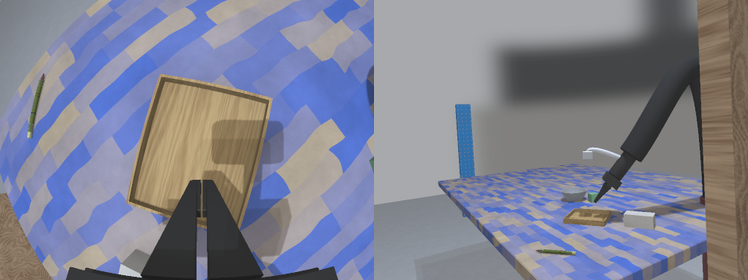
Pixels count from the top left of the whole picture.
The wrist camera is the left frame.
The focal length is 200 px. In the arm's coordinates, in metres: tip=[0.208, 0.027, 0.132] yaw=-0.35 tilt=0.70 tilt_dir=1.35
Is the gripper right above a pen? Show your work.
Pen: at (35, 107)
Where the gripper would land if lowered straight down: (206, 177)
Gap right in the picture ≈ -0.224 m
Gap up in the picture ≈ 0.080 m
Picture right, in the arm's axes = (cos(yaw), sin(yaw)) = (cos(-0.35), sin(-0.35)) = (0.939, -0.343)
Picture up, in the arm's axes = (-sin(yaw), cos(yaw)) = (0.343, 0.939)
Move = gap right × picture right + gap up × picture up = -0.224 × (0.939, -0.343) + 0.080 × (0.343, 0.939) = (-0.183, 0.152) m
Target = tip + move = (0.208, 0.027) + (-0.183, 0.152) = (0.025, 0.179) m
Distance to move = √((-0.183)² + 0.152²) = 0.238 m
Lined up (within 0.02 m)? 0.238 ≥ 0.02, so no
